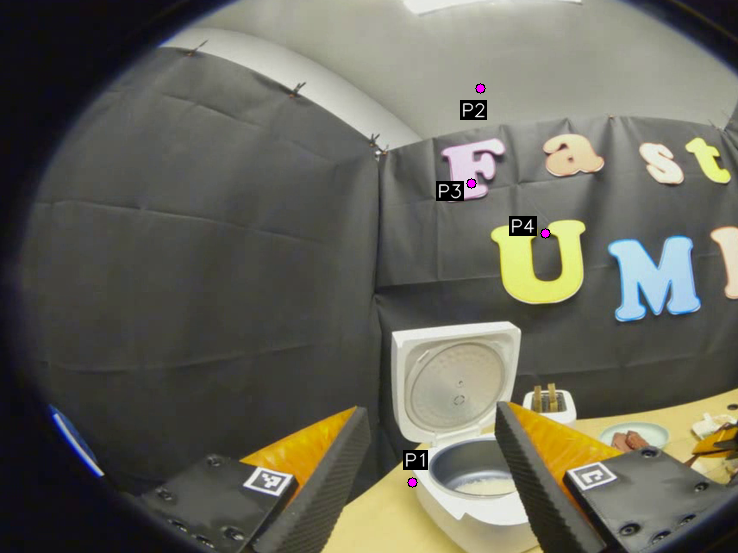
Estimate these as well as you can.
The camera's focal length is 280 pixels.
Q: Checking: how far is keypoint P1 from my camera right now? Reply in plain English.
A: Along the camera's viewing axis, keypoint P1 is 484 mm out.
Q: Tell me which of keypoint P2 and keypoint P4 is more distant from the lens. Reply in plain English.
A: Seen from the camera, of keypoint P2 and keypoint P4 the further one is keypoint P2.
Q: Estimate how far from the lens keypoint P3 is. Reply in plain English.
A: Keypoint P3 appears at a camera distance of 1090 mm.
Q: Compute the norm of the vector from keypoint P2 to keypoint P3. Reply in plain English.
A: The Euclidean distance from keypoint P2 to keypoint P3 measures 2048 mm.
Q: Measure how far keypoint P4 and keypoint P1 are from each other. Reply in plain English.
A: Measured in 3D, the distance from keypoint P4 to keypoint P1 is 1017 mm.
